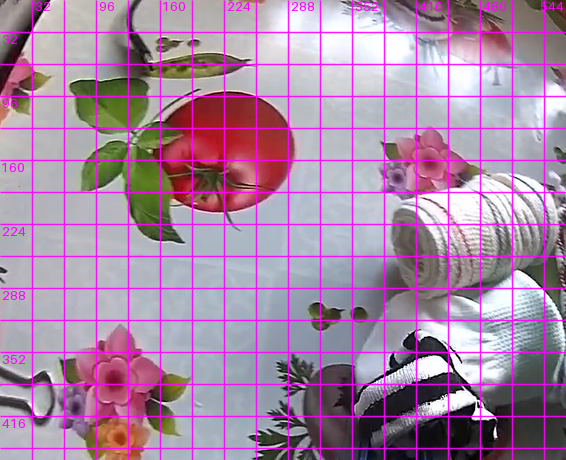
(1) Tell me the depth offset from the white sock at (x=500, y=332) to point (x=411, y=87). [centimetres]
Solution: 8.5
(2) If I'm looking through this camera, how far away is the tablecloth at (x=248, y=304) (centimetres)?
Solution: 18.5
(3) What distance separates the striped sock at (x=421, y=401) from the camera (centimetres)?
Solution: 9.3
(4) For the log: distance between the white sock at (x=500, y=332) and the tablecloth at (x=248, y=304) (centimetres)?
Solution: 10.5
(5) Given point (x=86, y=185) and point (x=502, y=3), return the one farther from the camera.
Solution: point (x=502, y=3)
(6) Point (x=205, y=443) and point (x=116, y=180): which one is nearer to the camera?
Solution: point (x=205, y=443)
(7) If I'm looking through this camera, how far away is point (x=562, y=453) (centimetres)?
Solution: 17.0
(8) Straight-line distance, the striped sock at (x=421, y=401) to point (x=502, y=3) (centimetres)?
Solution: 33.2
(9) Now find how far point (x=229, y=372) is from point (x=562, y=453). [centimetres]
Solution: 17.3
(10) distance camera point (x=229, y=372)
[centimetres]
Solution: 17.4
